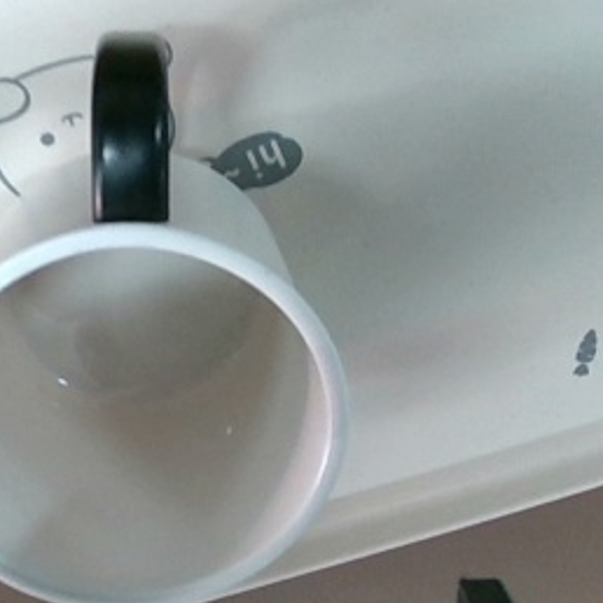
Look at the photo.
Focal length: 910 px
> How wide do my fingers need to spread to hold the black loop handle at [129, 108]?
Around 1.6 centimetres
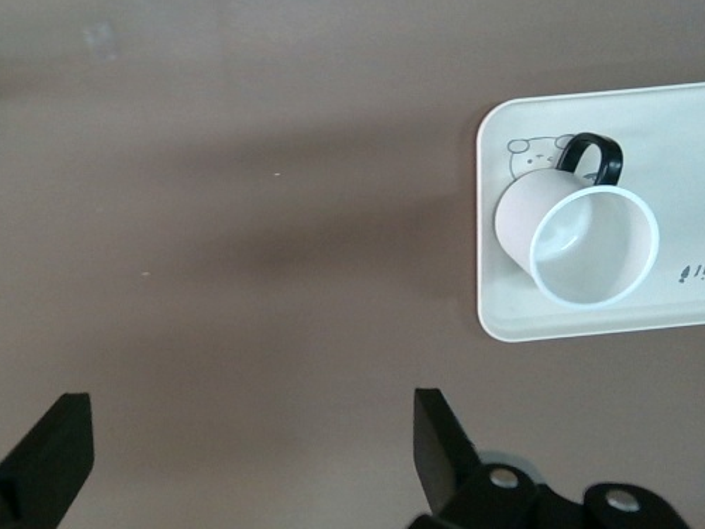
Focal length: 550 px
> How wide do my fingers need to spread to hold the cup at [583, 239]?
Around 9.0 centimetres
